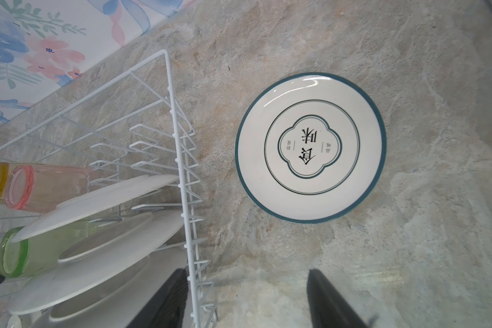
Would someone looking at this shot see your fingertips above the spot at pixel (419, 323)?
Yes.
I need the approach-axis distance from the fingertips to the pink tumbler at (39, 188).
Around 18.8 centimeters.
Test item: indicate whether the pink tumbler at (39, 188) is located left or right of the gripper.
Left.
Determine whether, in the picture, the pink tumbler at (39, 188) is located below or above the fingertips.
Above.
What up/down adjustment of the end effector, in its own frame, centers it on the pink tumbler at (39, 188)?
7.1 centimeters down.
